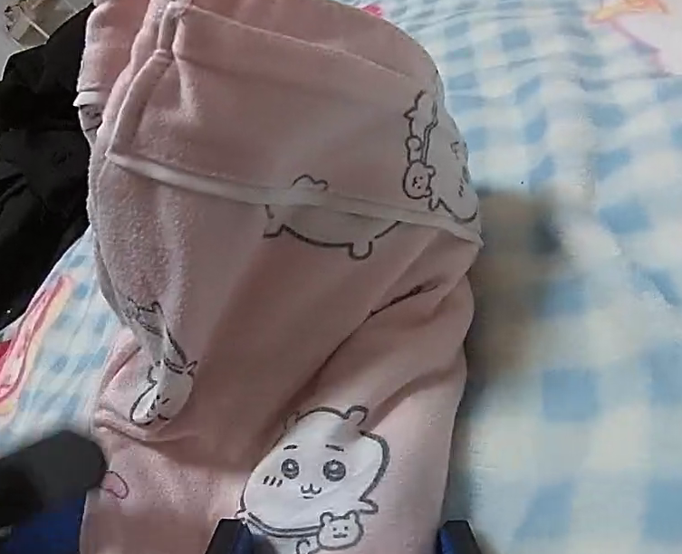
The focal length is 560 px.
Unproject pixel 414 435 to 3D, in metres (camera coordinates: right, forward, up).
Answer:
(0.016, 0.117, -0.034)

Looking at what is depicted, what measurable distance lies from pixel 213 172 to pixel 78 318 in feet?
0.80

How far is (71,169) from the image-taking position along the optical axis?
0.45 meters

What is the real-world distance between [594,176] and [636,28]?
110 mm

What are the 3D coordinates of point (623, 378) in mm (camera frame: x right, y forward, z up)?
(60, 107, -19)

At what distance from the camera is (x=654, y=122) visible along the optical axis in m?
0.15

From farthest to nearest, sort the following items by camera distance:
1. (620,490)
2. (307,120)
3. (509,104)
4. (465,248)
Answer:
(509,104) → (465,248) → (307,120) → (620,490)

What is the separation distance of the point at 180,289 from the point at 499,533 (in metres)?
0.08

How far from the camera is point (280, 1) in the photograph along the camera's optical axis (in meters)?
0.11

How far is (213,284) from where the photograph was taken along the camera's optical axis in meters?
0.12

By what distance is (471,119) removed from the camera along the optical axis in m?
0.21

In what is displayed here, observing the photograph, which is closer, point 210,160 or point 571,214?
point 210,160

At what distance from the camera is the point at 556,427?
0.11 m

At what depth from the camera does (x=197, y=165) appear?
109 millimetres

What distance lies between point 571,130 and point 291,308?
11.6cm

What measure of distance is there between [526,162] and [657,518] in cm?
12.0

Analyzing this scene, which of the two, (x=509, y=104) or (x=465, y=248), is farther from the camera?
(x=509, y=104)

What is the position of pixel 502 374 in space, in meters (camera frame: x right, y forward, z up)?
(0.038, 0.127, -0.022)

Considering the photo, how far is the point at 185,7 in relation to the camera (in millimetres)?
102

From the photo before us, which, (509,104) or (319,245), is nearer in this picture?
(319,245)

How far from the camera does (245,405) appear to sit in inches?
5.06

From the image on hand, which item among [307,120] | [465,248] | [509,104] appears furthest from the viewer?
[509,104]

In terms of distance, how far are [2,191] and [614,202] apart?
0.52 metres
